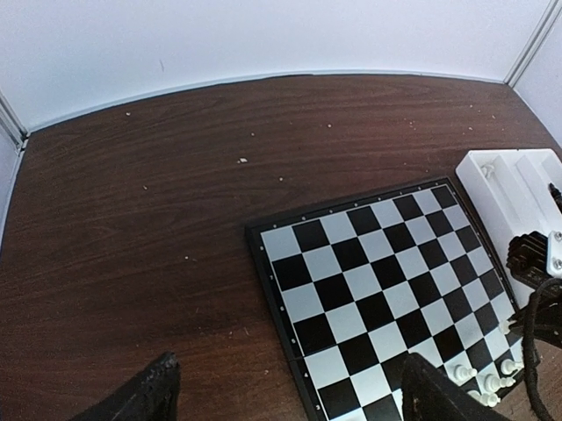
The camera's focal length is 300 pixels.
I'd like the distance from the camera to the spot at pixel (x=359, y=176). 36.7 centimetres
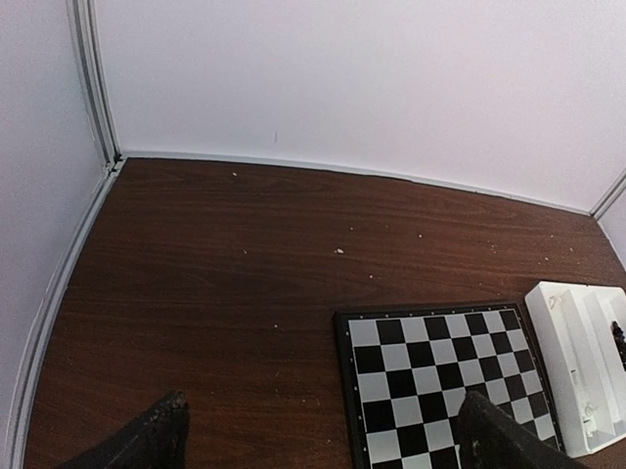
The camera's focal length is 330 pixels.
I'd like the distance from the camera to the spot at pixel (x=195, y=79). 44.3 centimetres
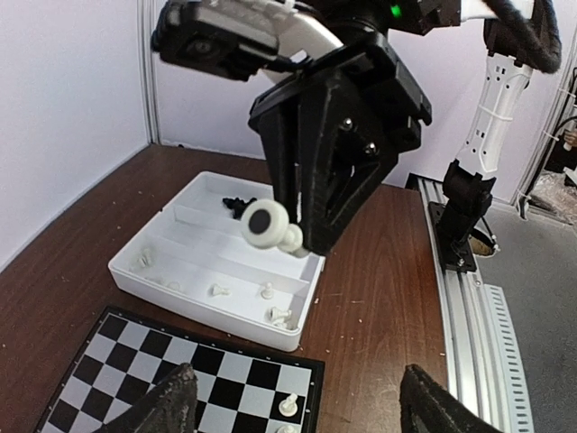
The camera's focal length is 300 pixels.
I'd like the distance from the camera to the spot at pixel (x=73, y=372). 25.0 centimetres
